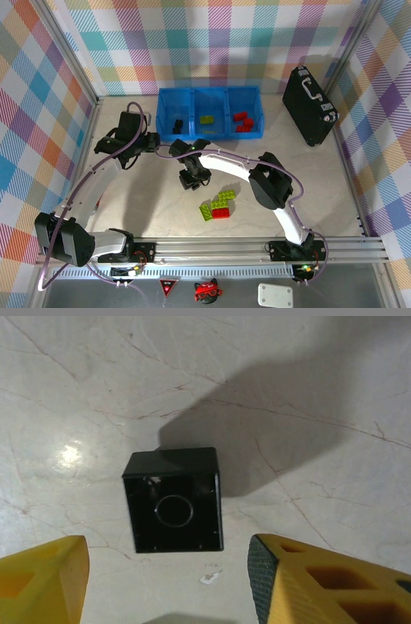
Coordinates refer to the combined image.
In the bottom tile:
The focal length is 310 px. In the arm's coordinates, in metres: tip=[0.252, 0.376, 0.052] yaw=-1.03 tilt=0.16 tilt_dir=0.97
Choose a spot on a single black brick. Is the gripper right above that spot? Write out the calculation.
Single black brick: at (175, 499)
Where the gripper would land: (171, 521)
Error right in the image ~ 0.002 m
Error up in the image ~ 0.008 m
Image right, in the arm's axes = (cos(yaw), sin(yaw)) = (cos(-1.03), sin(-1.03)) = (0.515, -0.857)
Image up, in the arm's axes = (-sin(yaw), cos(yaw)) = (0.857, 0.515)
Move = error right * image right + error up * image up = 0.002 * (0.515, -0.857) + 0.008 * (0.857, 0.515) = (0.008, 0.002) m
Target = tip + move = (0.252, 0.376) + (0.008, 0.002) = (0.260, 0.378) m
Distance to move = sqrt(0.008**2 + 0.002**2) = 0.008 m
Lined up (within 0.02 m)? 0.008 < 0.02, so yes
